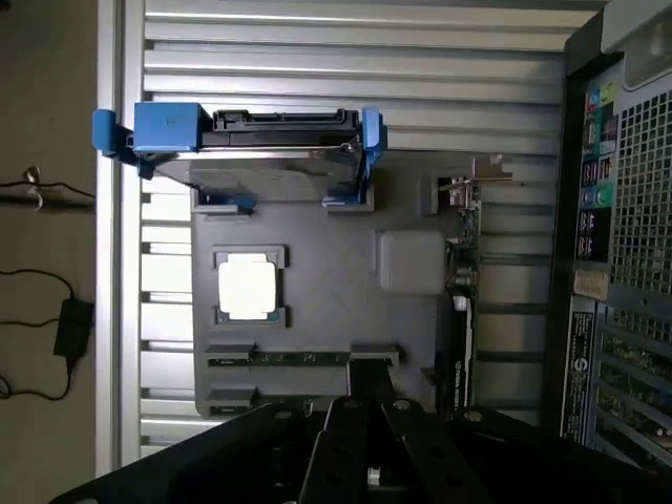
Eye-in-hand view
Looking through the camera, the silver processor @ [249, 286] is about 309 millimetres away.
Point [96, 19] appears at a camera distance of 1169 millimetres.
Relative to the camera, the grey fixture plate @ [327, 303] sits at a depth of 322 millimetres.
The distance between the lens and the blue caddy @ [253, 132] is 171 millimetres.
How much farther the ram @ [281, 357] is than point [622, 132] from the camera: 57 millimetres.
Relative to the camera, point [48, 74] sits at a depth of 1179 millimetres.
